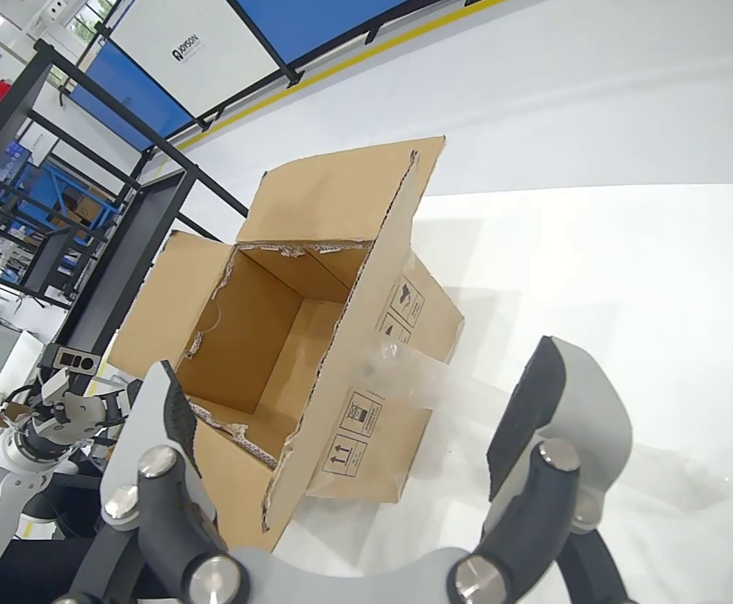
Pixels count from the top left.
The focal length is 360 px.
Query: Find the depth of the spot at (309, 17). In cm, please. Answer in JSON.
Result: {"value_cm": 235.7}
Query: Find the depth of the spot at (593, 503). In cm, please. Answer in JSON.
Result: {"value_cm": 7.5}
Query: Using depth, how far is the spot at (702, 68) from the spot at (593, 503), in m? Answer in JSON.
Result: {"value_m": 1.642}
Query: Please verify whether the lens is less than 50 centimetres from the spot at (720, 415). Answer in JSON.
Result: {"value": true}
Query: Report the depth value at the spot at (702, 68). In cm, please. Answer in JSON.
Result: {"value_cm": 108.0}
